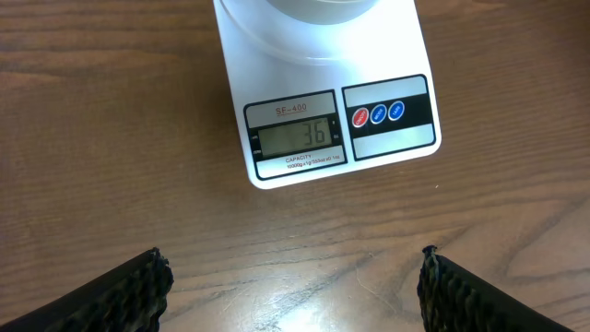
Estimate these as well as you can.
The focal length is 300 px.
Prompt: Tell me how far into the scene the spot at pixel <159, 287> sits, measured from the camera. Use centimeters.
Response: 9cm.

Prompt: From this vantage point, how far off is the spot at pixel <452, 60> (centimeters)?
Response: 25cm.

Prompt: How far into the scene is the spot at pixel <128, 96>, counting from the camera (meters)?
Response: 0.22m.

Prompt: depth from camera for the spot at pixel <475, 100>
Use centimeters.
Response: 25cm.

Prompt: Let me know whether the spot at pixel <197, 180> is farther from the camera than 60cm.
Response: No.

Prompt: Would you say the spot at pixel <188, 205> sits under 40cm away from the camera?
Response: Yes.

